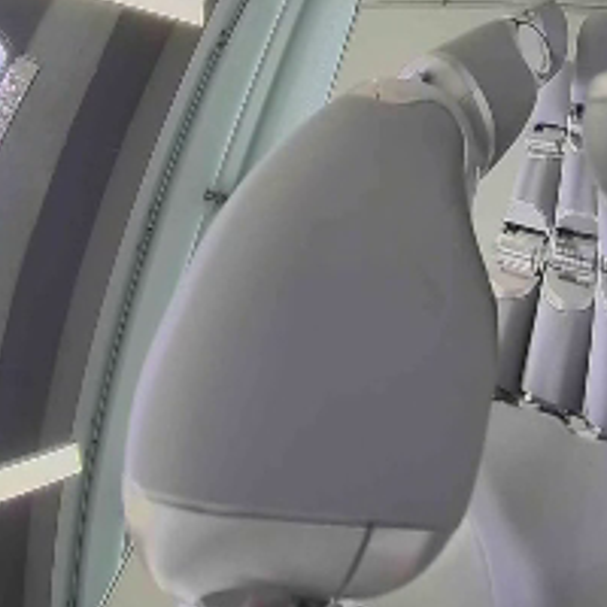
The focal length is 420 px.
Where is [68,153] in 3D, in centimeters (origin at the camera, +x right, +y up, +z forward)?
(-104.7, 44.1, 167.5)

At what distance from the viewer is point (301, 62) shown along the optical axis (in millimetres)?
1732

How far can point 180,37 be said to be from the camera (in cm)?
159.8

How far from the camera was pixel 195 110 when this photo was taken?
1674 mm

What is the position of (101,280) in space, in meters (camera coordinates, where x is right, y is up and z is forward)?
(-0.805, 0.035, 1.626)

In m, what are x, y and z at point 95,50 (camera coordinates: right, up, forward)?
(-0.990, 0.815, 1.660)

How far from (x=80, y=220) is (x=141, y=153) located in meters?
0.377

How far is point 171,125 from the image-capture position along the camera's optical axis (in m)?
1.564

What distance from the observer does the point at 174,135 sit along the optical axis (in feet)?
5.286

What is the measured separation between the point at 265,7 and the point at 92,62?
0.830 m

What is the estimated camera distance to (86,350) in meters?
1.629

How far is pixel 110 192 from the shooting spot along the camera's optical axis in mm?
1689

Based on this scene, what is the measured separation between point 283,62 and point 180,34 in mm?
491

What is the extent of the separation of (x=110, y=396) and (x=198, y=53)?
1170 millimetres

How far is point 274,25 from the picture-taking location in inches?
72.34

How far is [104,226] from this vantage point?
1676 mm

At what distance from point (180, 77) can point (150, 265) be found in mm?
608

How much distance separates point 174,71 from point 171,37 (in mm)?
183
